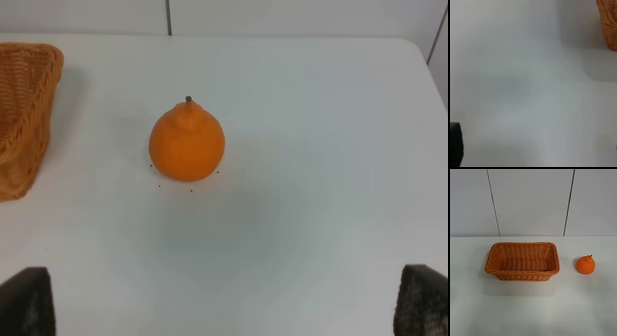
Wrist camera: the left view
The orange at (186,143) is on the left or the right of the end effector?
left
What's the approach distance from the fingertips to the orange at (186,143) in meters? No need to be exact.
approx. 0.34 meters
